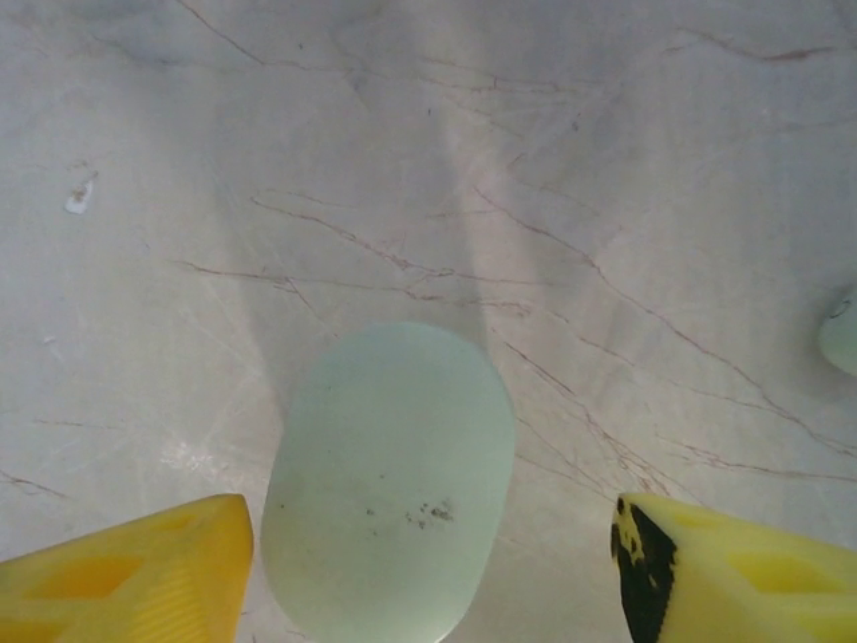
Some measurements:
lateral/vertical alignment correction for the pale green charging case at (388, 476)
Measure in cm. Positive means right and up.
[-0.7, 1.1]
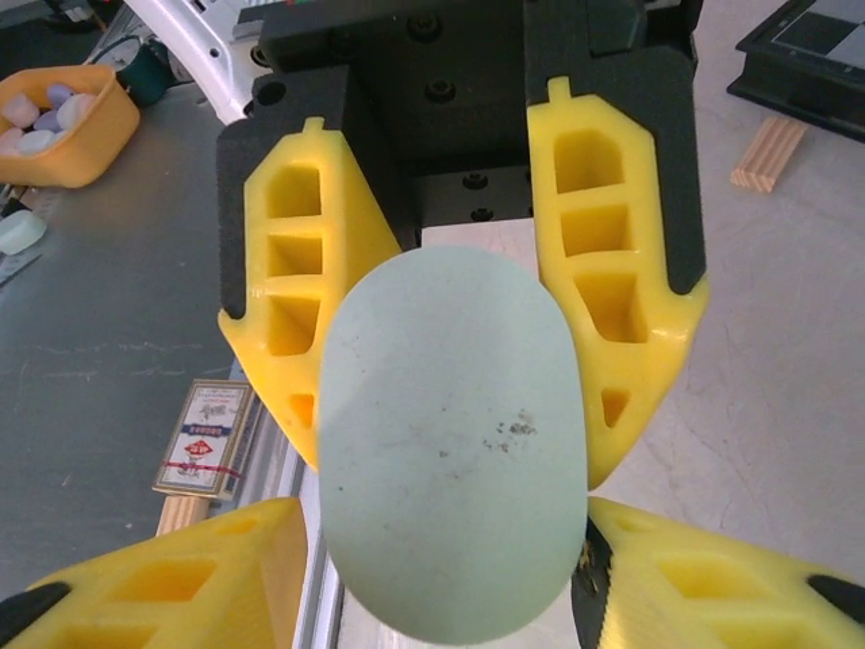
lateral/vertical alignment correction for the case
Measure in cm. Count right and up as positive.
[0.2, 2.4]
